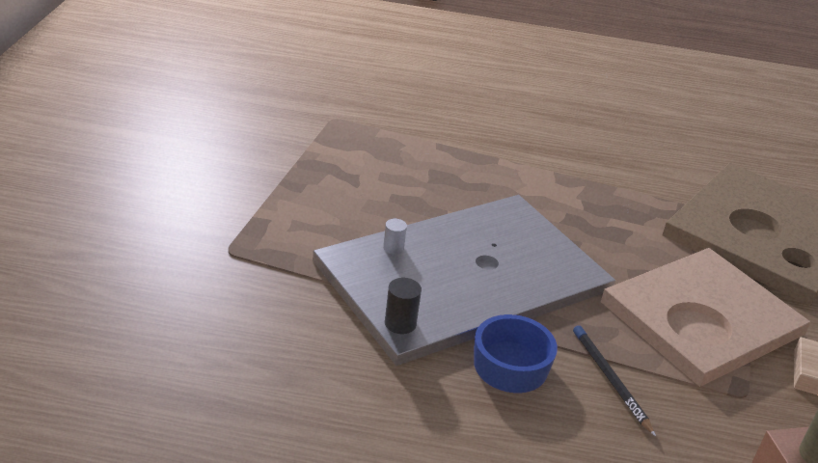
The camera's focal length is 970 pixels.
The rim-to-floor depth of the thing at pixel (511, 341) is 20 mm.
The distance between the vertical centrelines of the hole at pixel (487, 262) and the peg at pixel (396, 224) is 73 mm.
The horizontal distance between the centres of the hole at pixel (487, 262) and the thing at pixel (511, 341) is 101 mm.
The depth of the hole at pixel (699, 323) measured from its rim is 8 mm.
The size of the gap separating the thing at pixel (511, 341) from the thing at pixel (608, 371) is 31 mm.
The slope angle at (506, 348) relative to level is 0°.
